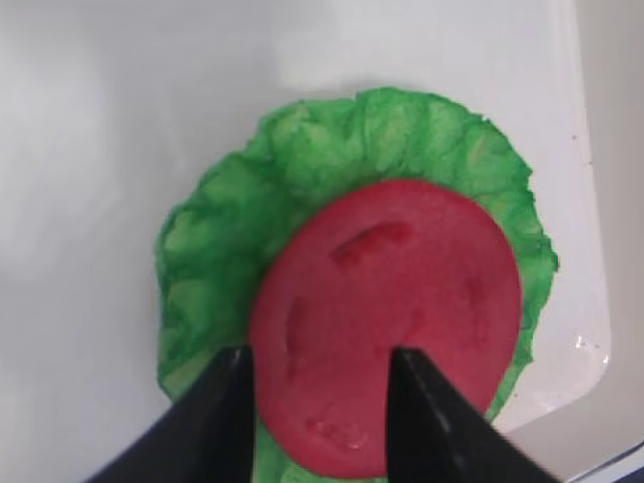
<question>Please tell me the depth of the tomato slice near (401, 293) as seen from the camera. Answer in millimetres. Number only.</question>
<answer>165</answer>
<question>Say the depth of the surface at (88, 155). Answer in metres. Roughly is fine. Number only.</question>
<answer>0.16</answer>
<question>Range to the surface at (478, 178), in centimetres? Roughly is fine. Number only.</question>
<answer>18</answer>
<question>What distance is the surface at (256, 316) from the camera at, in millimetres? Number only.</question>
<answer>161</answer>
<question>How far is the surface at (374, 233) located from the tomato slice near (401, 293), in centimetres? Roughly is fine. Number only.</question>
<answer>2</answer>
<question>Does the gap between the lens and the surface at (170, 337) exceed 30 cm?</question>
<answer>no</answer>
